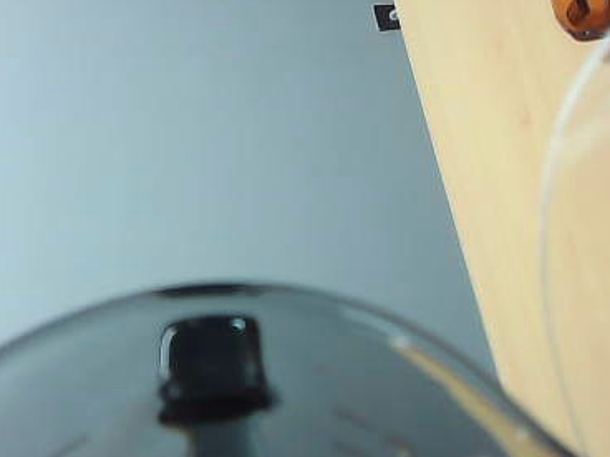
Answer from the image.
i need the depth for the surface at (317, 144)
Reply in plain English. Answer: I'd estimate 199 cm.
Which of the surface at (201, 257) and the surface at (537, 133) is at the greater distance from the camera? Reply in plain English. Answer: The more distant is the surface at (201, 257).
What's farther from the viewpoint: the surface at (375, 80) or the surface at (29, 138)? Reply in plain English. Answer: Farther: the surface at (375, 80)
